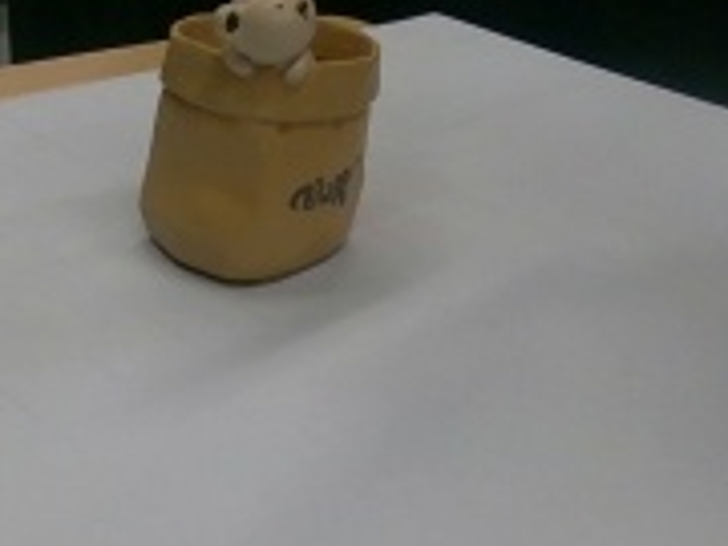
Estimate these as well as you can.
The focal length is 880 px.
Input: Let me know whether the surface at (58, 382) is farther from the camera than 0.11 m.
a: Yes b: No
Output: a
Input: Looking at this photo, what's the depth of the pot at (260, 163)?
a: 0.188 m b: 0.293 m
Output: b
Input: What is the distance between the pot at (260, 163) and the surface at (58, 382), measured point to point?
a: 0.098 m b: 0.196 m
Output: a
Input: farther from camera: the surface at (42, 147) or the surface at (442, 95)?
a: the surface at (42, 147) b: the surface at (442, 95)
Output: b
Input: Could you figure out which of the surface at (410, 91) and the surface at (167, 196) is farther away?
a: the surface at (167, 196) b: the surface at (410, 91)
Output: b
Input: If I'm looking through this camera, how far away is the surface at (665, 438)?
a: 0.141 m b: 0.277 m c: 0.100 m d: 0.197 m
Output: b
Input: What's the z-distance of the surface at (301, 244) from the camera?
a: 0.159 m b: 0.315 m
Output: b
